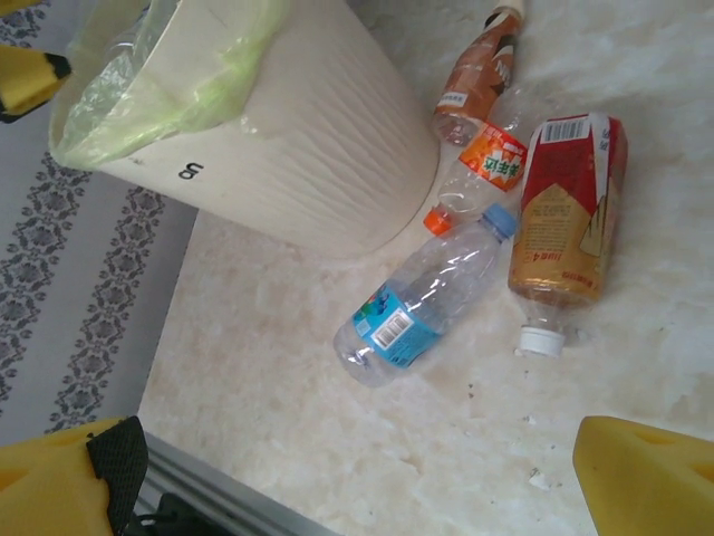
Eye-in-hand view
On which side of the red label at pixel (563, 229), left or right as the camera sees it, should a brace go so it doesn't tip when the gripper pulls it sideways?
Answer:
Left
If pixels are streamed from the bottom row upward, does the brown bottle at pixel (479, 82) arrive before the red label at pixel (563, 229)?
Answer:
No
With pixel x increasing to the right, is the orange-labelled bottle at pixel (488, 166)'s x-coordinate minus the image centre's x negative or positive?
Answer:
Positive
